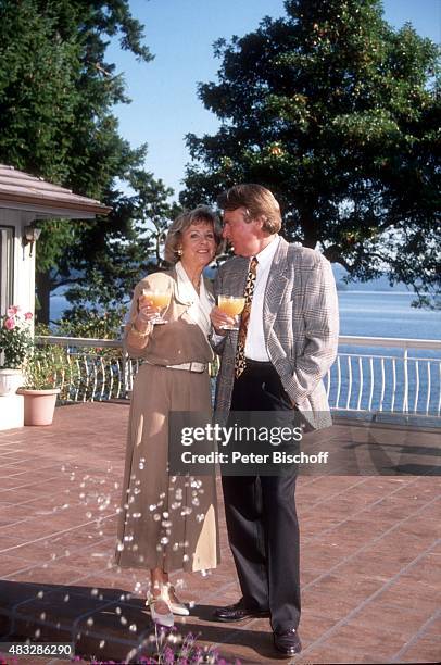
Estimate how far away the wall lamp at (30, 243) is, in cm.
972.7
